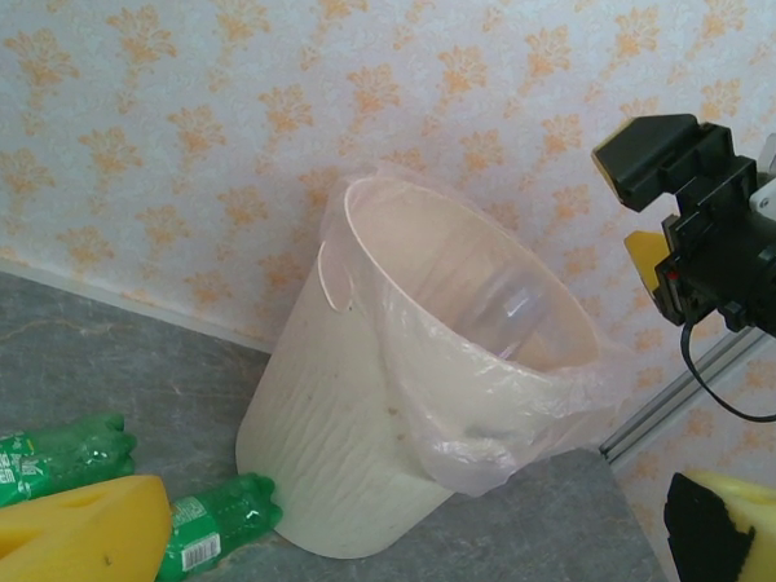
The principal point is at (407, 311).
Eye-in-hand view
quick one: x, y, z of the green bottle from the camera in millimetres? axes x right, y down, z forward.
(-154, 166, 406)
